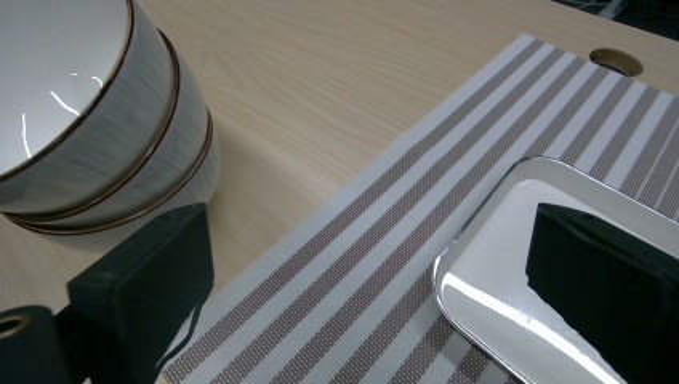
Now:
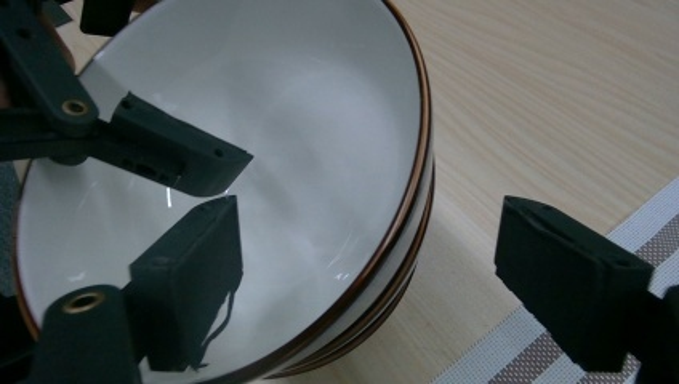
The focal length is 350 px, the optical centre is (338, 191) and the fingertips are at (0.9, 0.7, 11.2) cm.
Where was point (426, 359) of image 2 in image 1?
[253, 246]
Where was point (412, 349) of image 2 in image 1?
[243, 242]
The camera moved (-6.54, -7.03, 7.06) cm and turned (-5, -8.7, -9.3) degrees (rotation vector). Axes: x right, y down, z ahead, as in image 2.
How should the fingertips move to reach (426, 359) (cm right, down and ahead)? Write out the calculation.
Same point in image 1: (253, 246)
Lens distortion: small
With the camera's turn undone = (253, 246) rotated by (5, 8.7, 9.3) degrees = (303, 204)
Shift in y = 204 - 359 = -155 px
Pixels from centre = 204 - 191 = 13 px
Depth = (focal length * move down - pixels from centre * move ahead) / shift = (350 * (-7.03) - 13 * 7.06) / (-155) = (-2460.5 - 91.78) / (-155) = -2552.28 / (-155) = 16.5 cm
Right of the camera = (x - centre x) * depth / focal length = (426 - 338) * 16.5 / 350 = 4.1 cm
Down from the camera = (y - centre y) * depth / focal length = (359 - 191) * 16.5 / 350 = 7.9 cm
Offset = (right, down, depth) - fingertips = (4.1, 7.9, 16.5) - (0.9, 0.7, 11.2) = (3.2, 7.2, 5.3) cm
Between the fingers? no
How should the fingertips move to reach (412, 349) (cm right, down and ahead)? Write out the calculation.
Same point in image 1: (243, 242)
Lens distortion: small
With the camera's turn undone = (243, 242) rotated by (5, 8.7, 9.3) degrees = (294, 199)
Shift in y = 199 - 349 = -150 px
Pixels from centre = 199 - 191 = 8 px
Depth = (focal length * move down - pixels from centre * move ahead) / shift = (350 * (-7.03) - 8 * 7.06) / (-150) = (-2460.5 - 56.48) / (-150) = -2516.98 / (-150) = 16.8 cm
Right of the camera = (x - centre x) * depth / focal length = (412 - 338) * 16.8 / 350 = 3.6 cm
Down from the camera = (y - centre y) * depth / focal length = (349 - 191) * 16.8 / 350 = 7.6 cm
Offset = (right, down, depth) - fingertips = (3.6, 7.6, 16.8) - (0.9, 0.7, 11.2) = (2.7, 6.9, 5.6) cm
Between the fingers? no
